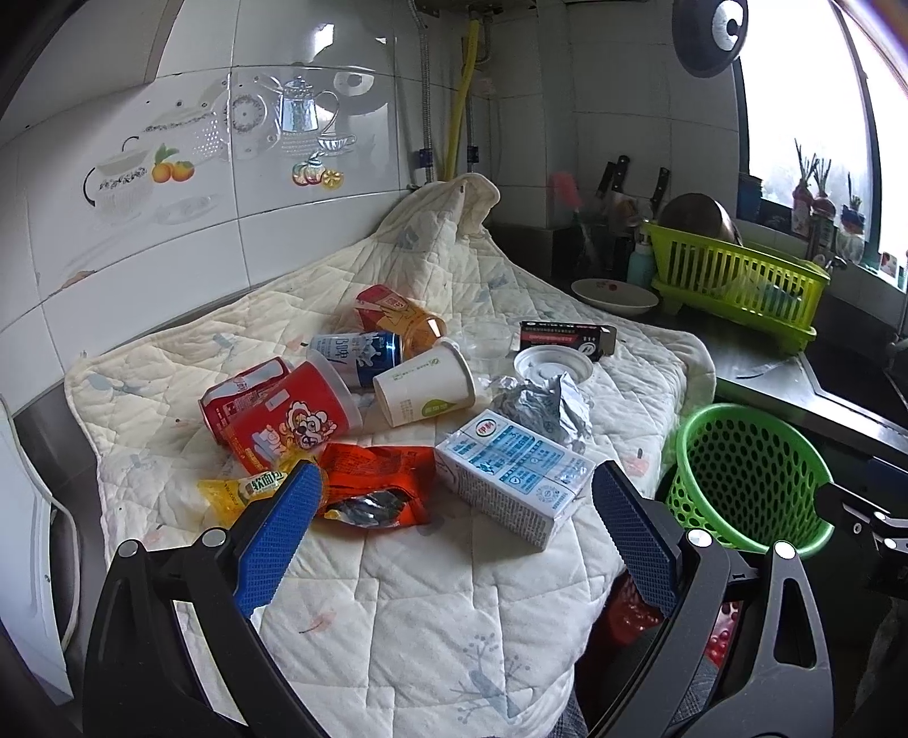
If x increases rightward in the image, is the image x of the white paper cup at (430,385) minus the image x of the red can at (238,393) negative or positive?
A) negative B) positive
B)
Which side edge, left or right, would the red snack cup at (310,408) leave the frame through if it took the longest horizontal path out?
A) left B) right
B)
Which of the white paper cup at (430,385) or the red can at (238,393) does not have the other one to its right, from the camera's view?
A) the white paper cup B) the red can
A)
